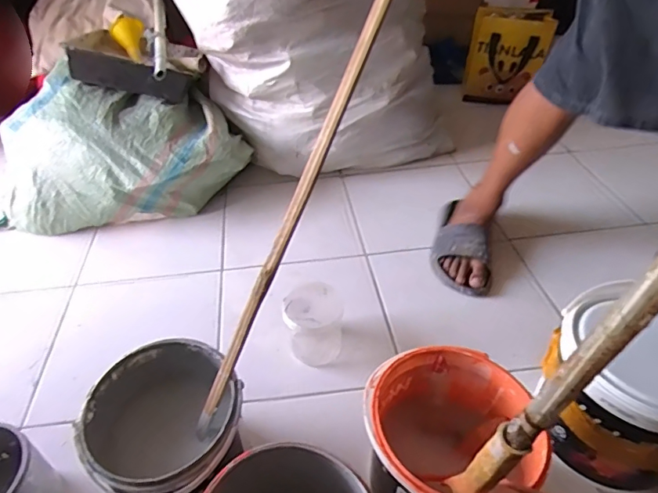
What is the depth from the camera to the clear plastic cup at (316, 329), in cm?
77.4
